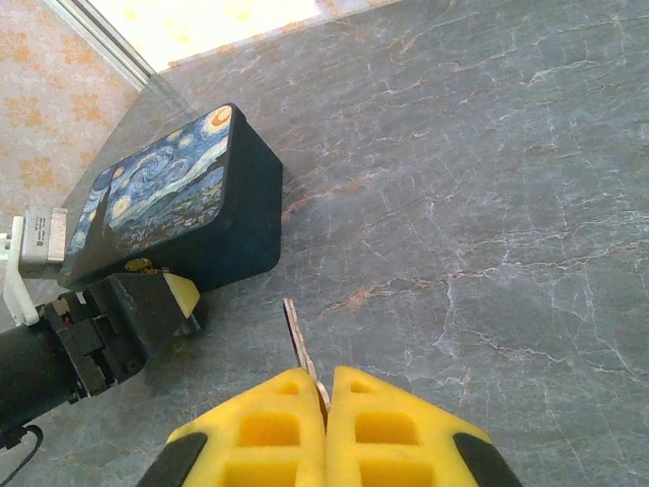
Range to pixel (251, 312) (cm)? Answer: It's roughly 30.2 centimetres from the lens.
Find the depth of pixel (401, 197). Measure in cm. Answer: 29.0 centimetres, roughly.
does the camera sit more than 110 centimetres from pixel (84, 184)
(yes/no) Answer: no
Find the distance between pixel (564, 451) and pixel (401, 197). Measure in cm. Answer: Estimated: 17.8 centimetres.
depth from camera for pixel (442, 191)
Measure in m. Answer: Looks like 0.275 metres.
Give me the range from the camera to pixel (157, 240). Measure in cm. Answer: Roughly 27.2 centimetres.
